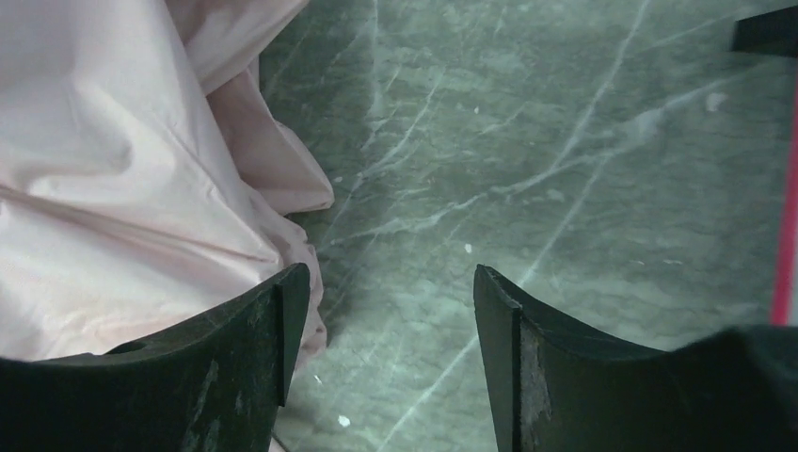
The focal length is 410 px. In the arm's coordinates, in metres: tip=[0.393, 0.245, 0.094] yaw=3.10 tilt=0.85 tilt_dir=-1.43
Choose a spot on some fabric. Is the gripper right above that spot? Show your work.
Fabric: pixel (156, 171)
Spot straight below the gripper: (428, 251)
Gap right in the picture: about -0.083 m
Gap up in the picture: about 0.038 m
Picture right, in the arm's axes = (cos(yaw), sin(yaw)) = (cos(3.10), sin(3.10)) = (-0.999, 0.042)
Picture up, in the arm's axes = (-sin(yaw), cos(yaw)) = (-0.042, -0.999)
Move = gap right * picture right + gap up * picture up = -0.083 * (-0.999, 0.042) + 0.038 * (-0.042, -0.999) = (0.081, -0.041) m
Target = tip + move = (0.393, 0.245) + (0.081, -0.041) = (0.474, 0.204) m
Distance to move = sqrt(0.081^2 + (-0.041)^2) = 0.091 m
Lined up (within 0.02 m)? 0.091 >= 0.02, so no
